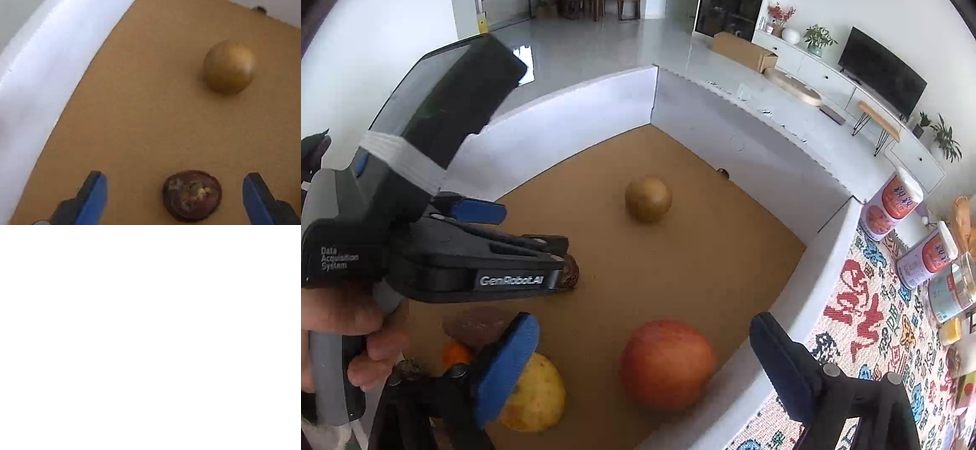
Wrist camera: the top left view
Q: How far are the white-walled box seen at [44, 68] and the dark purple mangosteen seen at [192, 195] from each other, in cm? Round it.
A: 13 centimetres
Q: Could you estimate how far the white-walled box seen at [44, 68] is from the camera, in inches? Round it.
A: 6 inches
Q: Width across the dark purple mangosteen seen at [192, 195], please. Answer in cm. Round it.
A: 4 centimetres
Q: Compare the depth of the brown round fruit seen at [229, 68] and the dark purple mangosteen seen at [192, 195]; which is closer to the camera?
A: the dark purple mangosteen
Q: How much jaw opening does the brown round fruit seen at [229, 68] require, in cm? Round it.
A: 4 centimetres
